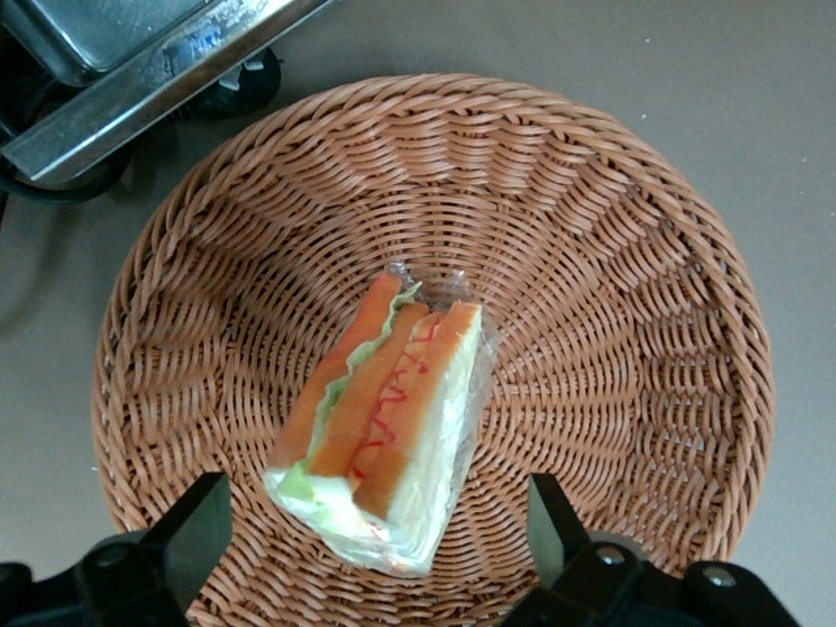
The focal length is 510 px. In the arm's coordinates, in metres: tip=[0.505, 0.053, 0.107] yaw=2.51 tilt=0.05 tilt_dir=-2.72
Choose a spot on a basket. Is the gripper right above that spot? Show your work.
Basket: at (613, 328)
Spot straight below the gripper: (383, 482)
Gap right in the picture: about 0.111 m
Gap up in the picture: about 0.036 m
Picture right, in the arm's axes = (cos(yaw), sin(yaw)) = (cos(2.51), sin(2.51)) = (-0.807, 0.590)
Picture up, in the arm's axes = (-sin(yaw), cos(yaw)) = (-0.590, -0.807)
Move = gap right * picture right + gap up * picture up = 0.111 * (-0.807, 0.590) + 0.036 * (-0.590, -0.807) = (-0.111, 0.036) m
Goal = tip + move = (0.505, 0.053) + (-0.111, 0.036) = (0.394, 0.089) m
Distance to move = sqrt((-0.111)^2 + 0.036^2) = 0.117 m
Lined up (within 0.02 m)? 0.117 >= 0.02, so no
